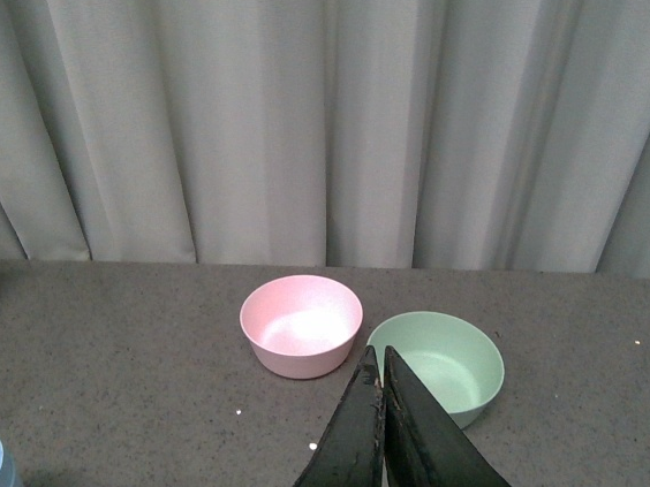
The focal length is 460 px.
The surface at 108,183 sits 0.53 meters from the camera.
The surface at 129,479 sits 0.35 meters from the camera.
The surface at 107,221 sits 0.58 meters from the camera.
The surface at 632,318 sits 0.52 meters from the camera.
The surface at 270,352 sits 0.40 meters from the camera.
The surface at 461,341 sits 0.43 meters from the camera.
